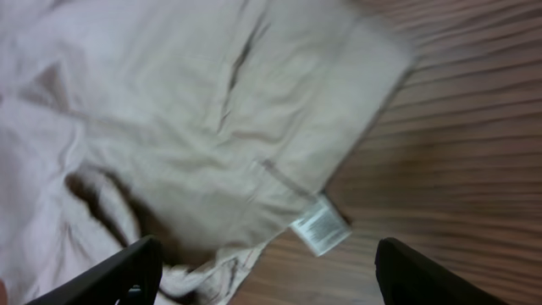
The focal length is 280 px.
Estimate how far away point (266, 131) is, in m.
0.224
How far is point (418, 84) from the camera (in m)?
0.175
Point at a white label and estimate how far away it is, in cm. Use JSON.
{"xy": [323, 229], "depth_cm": 21.4}
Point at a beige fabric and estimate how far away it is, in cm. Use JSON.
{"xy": [195, 104], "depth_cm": 24.8}
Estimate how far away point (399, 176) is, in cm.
18.7
